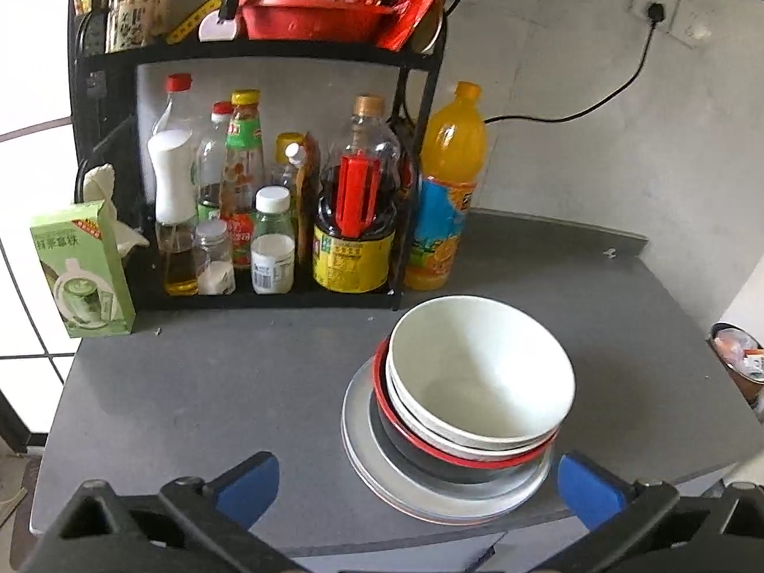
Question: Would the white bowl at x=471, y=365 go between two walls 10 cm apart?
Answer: No.

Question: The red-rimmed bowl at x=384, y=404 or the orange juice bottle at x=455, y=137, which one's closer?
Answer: It's the red-rimmed bowl.

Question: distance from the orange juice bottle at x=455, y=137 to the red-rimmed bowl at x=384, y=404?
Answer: About 32.7 cm.

